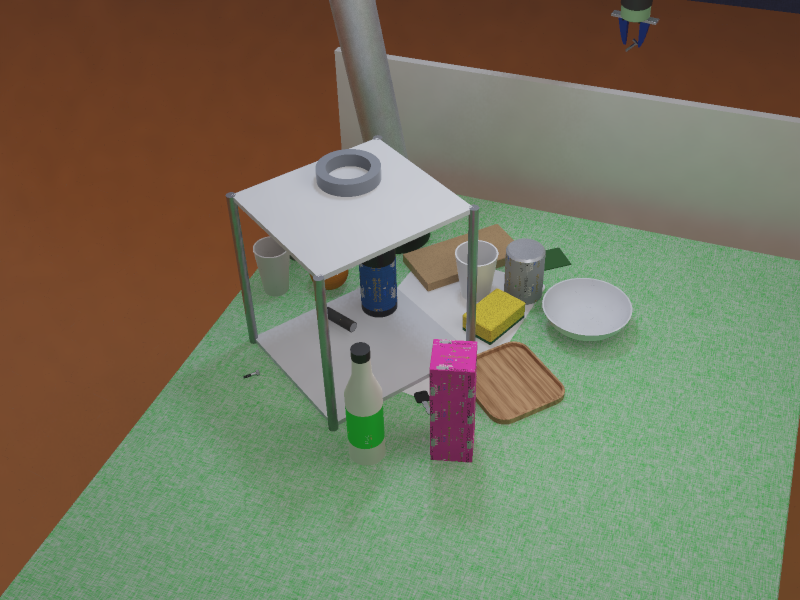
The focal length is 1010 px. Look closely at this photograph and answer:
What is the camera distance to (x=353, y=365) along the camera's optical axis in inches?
60.31

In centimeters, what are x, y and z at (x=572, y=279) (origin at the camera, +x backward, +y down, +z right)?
(-192.6, -3.9, 32.8)

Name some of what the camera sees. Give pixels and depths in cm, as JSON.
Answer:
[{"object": "bottle", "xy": [379, 285], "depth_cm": 186.3}, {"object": "battery", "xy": [341, 320], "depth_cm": 188.1}]

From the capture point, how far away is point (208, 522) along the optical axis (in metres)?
1.569

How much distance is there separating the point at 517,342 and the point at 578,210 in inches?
19.93

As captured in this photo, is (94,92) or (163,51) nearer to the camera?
(94,92)

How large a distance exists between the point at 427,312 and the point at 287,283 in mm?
282

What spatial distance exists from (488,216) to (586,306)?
0.351 m

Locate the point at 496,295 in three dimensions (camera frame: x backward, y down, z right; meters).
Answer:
(-1.911, -0.008, 0.182)

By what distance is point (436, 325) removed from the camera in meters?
1.892

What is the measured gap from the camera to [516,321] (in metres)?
1.900

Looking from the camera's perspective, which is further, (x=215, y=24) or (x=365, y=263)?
(x=215, y=24)

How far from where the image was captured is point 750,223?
82.58 inches

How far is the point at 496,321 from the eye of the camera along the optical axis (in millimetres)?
1854

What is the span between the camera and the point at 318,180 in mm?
1678

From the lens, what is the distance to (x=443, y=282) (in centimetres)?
198.6

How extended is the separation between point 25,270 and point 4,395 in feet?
1.763

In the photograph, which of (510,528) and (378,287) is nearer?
(510,528)
